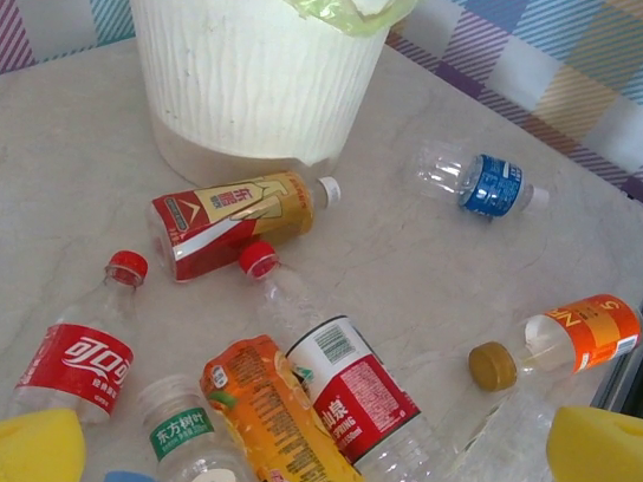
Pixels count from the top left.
Q1. Would a robot that believes the cola bottle @ (78, 363) is further left than the thin greenish liner @ (330, 2) in this view be mistaken?
A1. No

Q2. Which side of the cola bottle @ (78, 363) is its near side to the gripper, right or left, as the camera sees it?
A2. Right

Q3. If pixel rows were numbered from the bottom of the photo upward, which of the cola bottle @ (78, 363) or the thin greenish liner @ (330, 2) would sit on a higher-numbered row?
A3. The thin greenish liner

